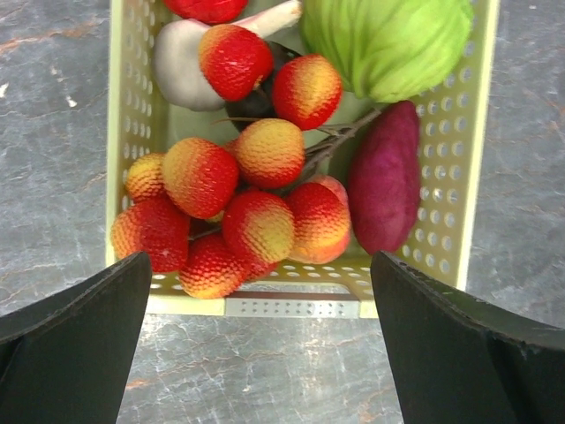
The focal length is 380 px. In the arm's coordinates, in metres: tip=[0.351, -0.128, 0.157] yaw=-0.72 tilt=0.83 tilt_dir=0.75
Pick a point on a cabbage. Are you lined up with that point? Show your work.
Cabbage: at (390, 41)
Where the gripper would land, going straight down: (254, 249)
Offset right in the picture ≈ 0.073 m
Offset up in the picture ≈ 0.104 m
Picture right, in the arm's axes = (cos(yaw), sin(yaw)) = (cos(-0.72), sin(-0.72)) = (0.752, -0.659)
Picture up, in the arm's axes = (-sin(yaw), cos(yaw)) = (0.659, 0.752)
Move = offset right × picture right + offset up × picture up = 0.073 × (0.752, -0.659) + 0.104 × (0.659, 0.752) = (0.123, 0.030) m
Target = tip + move = (0.351, -0.128) + (0.123, 0.030) = (0.474, -0.098) m
Distance to move = √(0.123² + 0.030²) = 0.127 m
Lined up (within 0.02 m)? 0.127 ≥ 0.02, so no
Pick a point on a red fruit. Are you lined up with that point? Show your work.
Red fruit: at (235, 55)
Where the gripper would land, going straight down: (254, 249)
Offset right in the picture ≈ -0.008 m
Offset up in the picture ≈ 0.095 m
Picture right, in the arm's axes = (cos(yaw), sin(yaw)) = (cos(-0.72), sin(-0.72)) = (0.752, -0.659)
Picture up, in the arm's axes = (-sin(yaw), cos(yaw)) = (0.659, 0.752)
Move = offset right × picture right + offset up × picture up = -0.008 × (0.752, -0.659) + 0.095 × (0.659, 0.752) = (0.057, 0.077) m
Target = tip + move = (0.351, -0.128) + (0.057, 0.077) = (0.408, -0.051) m
Distance to move = √(0.057² + 0.077²) = 0.096 m
Lined up (within 0.02 m)? 0.096 ≥ 0.02, so no
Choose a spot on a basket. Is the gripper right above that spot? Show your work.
Basket: at (320, 291)
Where the gripper would land, going straight down: (254, 249)
Offset right in the picture ≈ 0.044 m
Offset up in the picture ≈ -0.035 m
Picture right, in the arm's axes = (cos(yaw), sin(yaw)) = (cos(-0.72), sin(-0.72)) = (0.752, -0.659)
Picture up, in the arm's axes = (-sin(yaw), cos(yaw)) = (0.659, 0.752)
Move = offset right × picture right + offset up × picture up = 0.044 × (0.752, -0.659) + (-0.035) × (0.659, 0.752) = (0.010, -0.055) m
Target = tip + move = (0.351, -0.128) + (0.010, -0.055) = (0.361, -0.183) m
Distance to move = √(0.010² + (-0.055)²) = 0.056 m
Lined up (within 0.02 m)? 0.056 ≥ 0.02, so no
